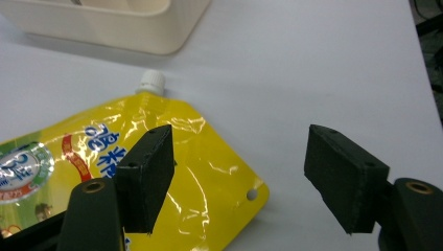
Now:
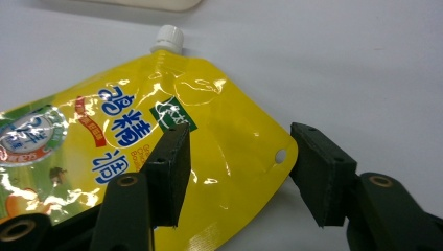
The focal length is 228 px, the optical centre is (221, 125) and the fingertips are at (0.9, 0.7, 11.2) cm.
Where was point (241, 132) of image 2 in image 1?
[217, 169]
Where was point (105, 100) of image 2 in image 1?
[91, 137]
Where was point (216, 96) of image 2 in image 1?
[194, 136]
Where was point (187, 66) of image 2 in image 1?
[168, 106]
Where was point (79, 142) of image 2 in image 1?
[65, 178]
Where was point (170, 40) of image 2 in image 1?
[154, 83]
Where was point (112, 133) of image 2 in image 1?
[97, 169]
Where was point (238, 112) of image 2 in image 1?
[214, 151]
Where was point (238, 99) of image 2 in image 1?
[214, 140]
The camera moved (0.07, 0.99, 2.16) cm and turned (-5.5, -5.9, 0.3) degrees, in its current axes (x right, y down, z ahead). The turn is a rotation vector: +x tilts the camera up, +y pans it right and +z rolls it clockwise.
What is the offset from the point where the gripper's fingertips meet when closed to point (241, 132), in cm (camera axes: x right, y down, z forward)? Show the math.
Same point in image 1: (217, 169)
Lens distortion: small
With the camera's turn undone = (217, 169) rotated by (5.5, 5.9, -0.3) degrees = (241, 147)
Parallax in y = 147 - 132 = 15 px
Pixels from centre = 147 - 125 = 22 px
Depth = (focal length * move down - pixels from centre * move ahead) / parallax = (228 * 0.99 - 22 * 2.16) / 15 = (225.72 - 47.52) / 15 = 178.2 / 15 = 11.9 cm
Right of the camera = (x - centre x) * depth / focal length = (241 - 221) * 11.9 / 228 = 1.0 cm
Down from the camera = (y - centre y) * depth / focal length = (132 - 125) * 11.9 / 228 = 0.4 cm
Offset = (right, down, depth) - fingertips = (1.0, 0.4, 11.9) - (0.9, 0.7, 11.2) = (0.1, -0.3, 0.7) cm
Would the fingertips close on that exact spot? maybe
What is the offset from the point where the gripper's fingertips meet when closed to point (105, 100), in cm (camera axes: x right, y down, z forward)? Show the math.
Same point in image 1: (91, 137)
Lens distortion: small
With the camera's turn undone = (91, 137) rotated by (5.5, 5.9, -0.3) degrees = (121, 116)
Parallax in x = 121 - 105 = 16 px
Pixels from centre = 121 - 221 = -100 px
Depth = (focal length * move right - pixels from centre * move ahead) / parallax = (228 * 0.07 - (-100) * 2.16) / 16 = (15.96 - (-216)) / 16 = 231.96 / 16 = 14.5 cm
Right of the camera = (x - centre x) * depth / focal length = (105 - 221) * 14.5 / 228 = -7.4 cm
Down from the camera = (y - centre y) * depth / focal length = (100 - 125) * 14.5 / 228 = -1.6 cm
Offset = (right, down, depth) - fingertips = (-7.4, -1.6, 14.5) - (0.9, 0.7, 11.2) = (-8.3, -2.3, 3.3) cm
Would the fingertips close on that exact spot? no
